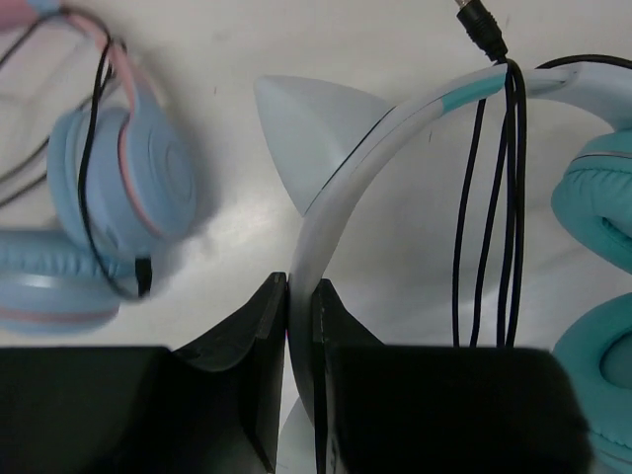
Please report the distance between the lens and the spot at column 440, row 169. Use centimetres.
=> It's roughly 26 cm from the lens.
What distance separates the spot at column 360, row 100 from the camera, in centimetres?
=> 13 cm from the camera.
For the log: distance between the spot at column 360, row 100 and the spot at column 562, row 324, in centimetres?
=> Approximately 24 cm.
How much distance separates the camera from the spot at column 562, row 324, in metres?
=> 0.27 m.
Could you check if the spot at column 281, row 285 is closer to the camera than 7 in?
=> Yep
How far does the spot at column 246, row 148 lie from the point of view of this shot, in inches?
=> 10 in or so.
